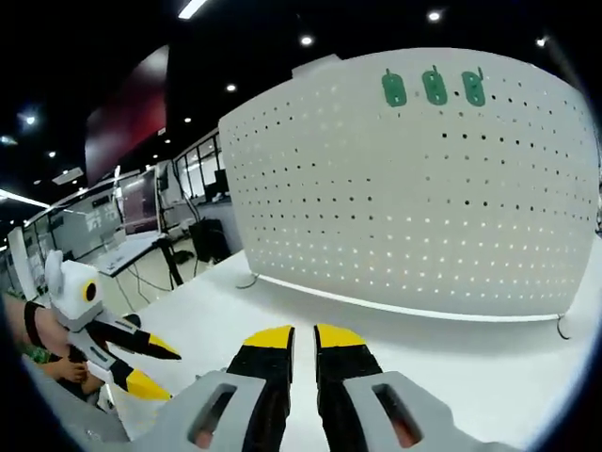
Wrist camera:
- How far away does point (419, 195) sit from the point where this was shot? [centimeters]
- 20.7 cm
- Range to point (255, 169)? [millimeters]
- 340 mm
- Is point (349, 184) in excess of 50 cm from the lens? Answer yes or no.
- No
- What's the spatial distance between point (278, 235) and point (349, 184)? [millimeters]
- 169 mm
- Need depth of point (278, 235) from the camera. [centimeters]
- 36.5 cm
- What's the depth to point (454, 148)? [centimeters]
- 16.1 cm
